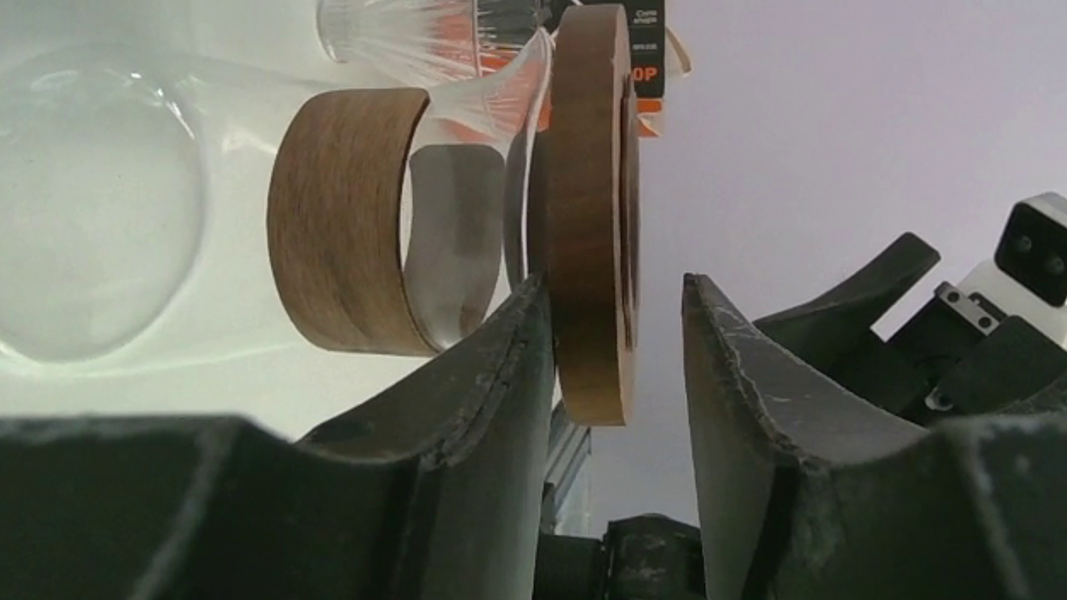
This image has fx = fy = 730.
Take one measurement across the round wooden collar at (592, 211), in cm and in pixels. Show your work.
Real size ≈ 9.0 cm
Endpoints: (592, 5), (592, 425)
Size in pixels = 425 - 5 = 420 px
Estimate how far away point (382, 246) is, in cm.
14.9
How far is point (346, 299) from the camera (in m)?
0.153
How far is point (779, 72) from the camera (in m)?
0.841
